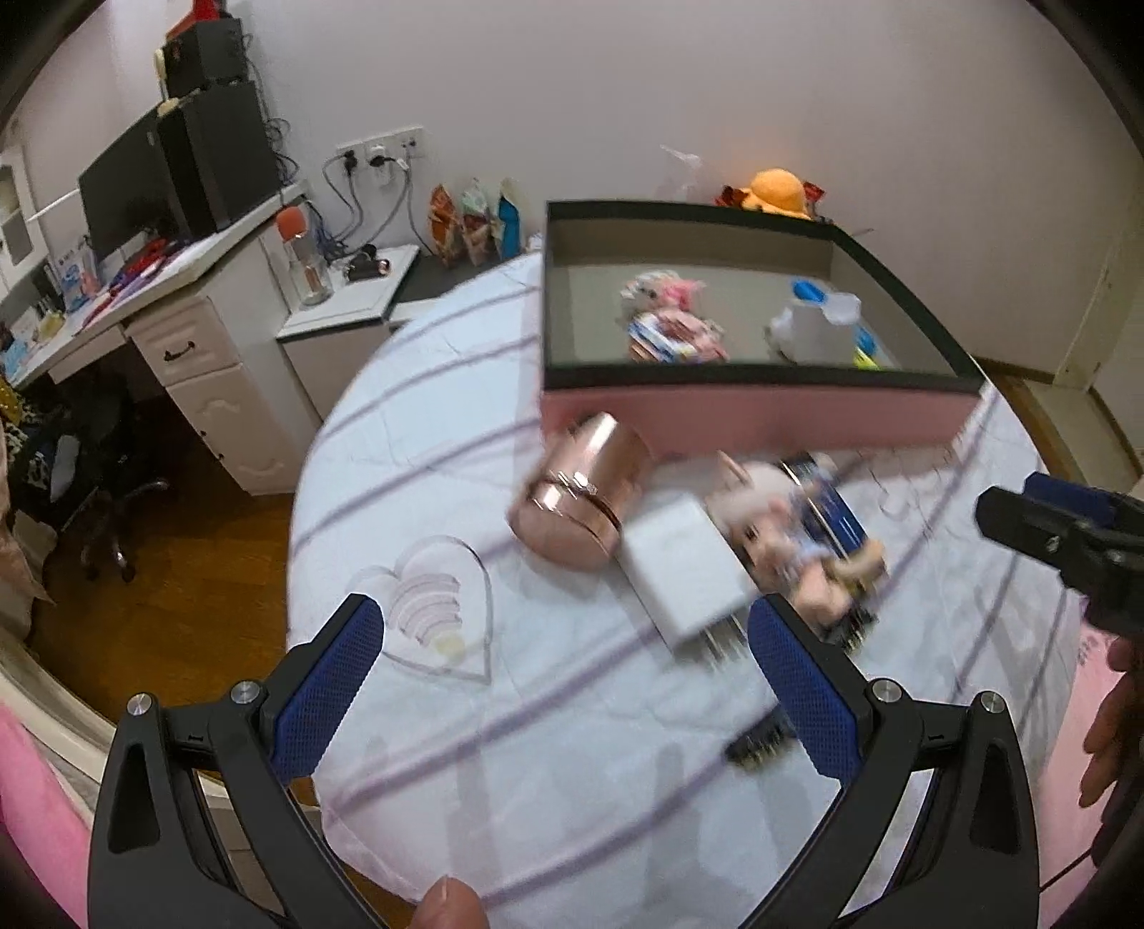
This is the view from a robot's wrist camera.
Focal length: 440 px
- the rose-gold cup located at column 570, row 511 width estimate (centimetres): 4
- the white charger located at column 688, row 579 distance to camera (centimetres): 16
- the rose-gold cup located at column 570, row 511 maximum length (centimetres): 6
- the rose-gold cup located at column 570, row 511 z-depth (centimetres): 16
